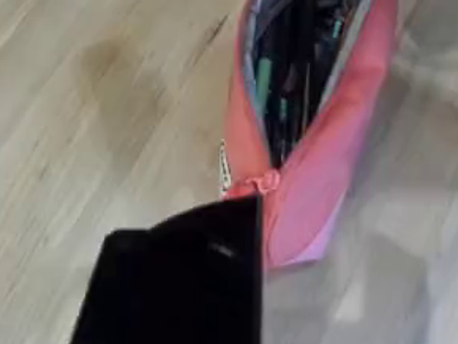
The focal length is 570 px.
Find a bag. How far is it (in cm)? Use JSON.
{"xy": [316, 30], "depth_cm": 43.5}
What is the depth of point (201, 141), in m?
0.44
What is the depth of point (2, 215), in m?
0.41
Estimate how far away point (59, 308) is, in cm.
40.3
